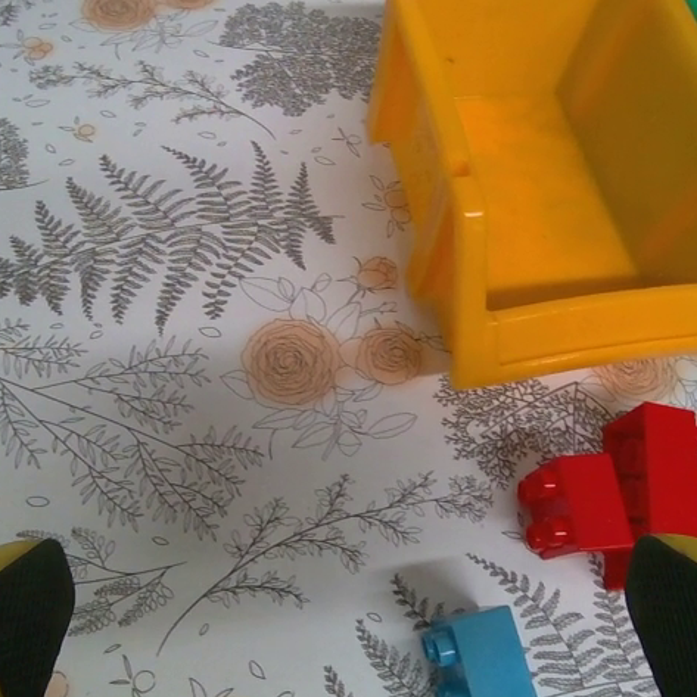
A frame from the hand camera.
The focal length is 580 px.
- Direction check: does moving the red brick at (x=627, y=495) to the blue brick at (x=478, y=665) mean going left or right in the image? Format: JSON
- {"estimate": "left"}
- Down or up in the picture: which way must the blue brick at (x=478, y=665) go to end up at the red brick at (x=627, y=495)? Format: JSON
- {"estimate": "up"}
